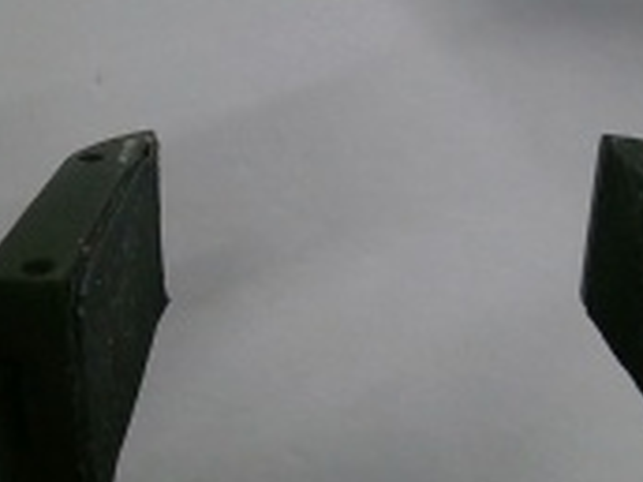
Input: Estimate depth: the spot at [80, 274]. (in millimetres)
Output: approximately 73 mm
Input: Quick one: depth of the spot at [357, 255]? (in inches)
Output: approximately 6.0 in
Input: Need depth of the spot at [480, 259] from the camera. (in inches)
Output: approximately 6.3 in
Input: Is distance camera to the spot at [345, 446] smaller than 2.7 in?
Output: no
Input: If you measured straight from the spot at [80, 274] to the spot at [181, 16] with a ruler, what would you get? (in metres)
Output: approximately 0.093 m
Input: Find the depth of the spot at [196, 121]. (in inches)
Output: approximately 5.9 in
